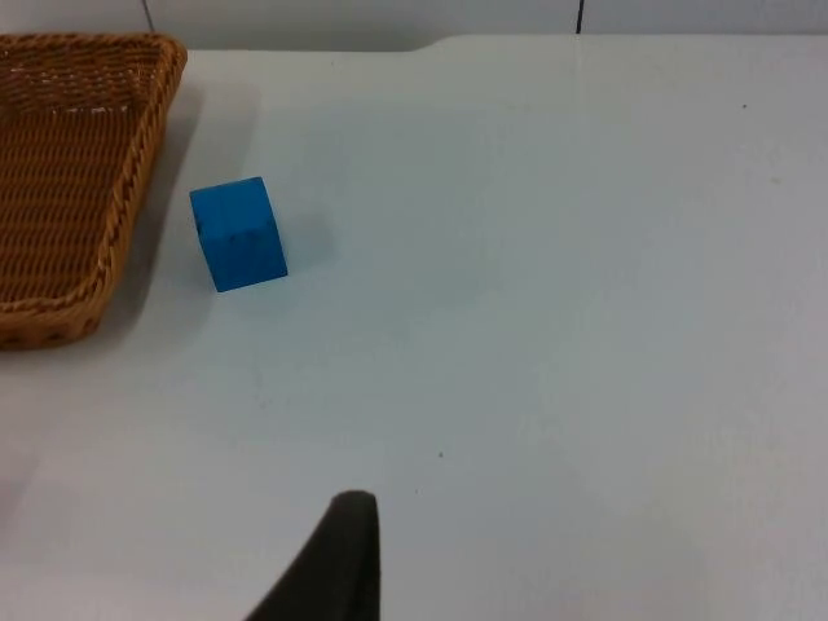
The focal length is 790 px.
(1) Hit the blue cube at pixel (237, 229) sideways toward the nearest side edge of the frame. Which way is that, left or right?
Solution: left
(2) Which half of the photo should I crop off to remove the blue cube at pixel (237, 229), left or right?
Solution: left
